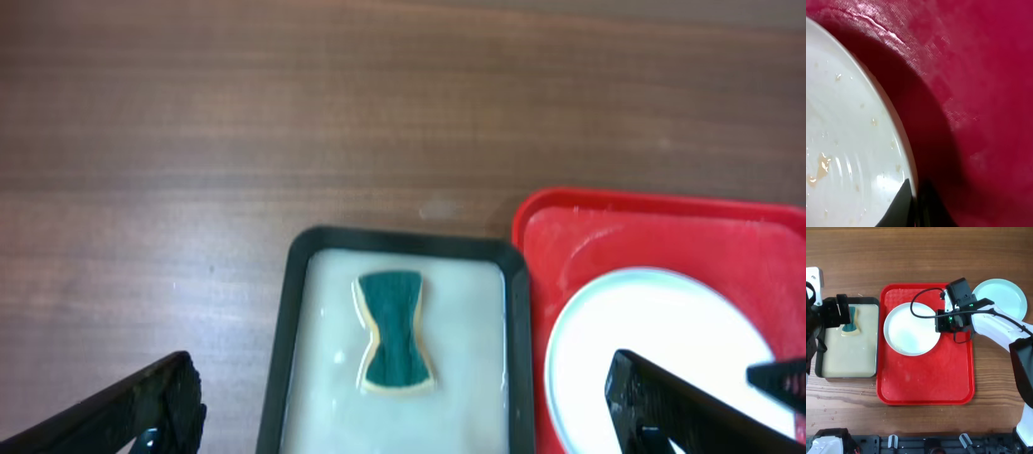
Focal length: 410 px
How far must you still advance to be level with the sponge seen at [393, 330] in millimetres?
172 millimeters
Which side of the fingers is the sponge seen at [393, 330] on, and how far over in millimetres?
left by 7 millimeters
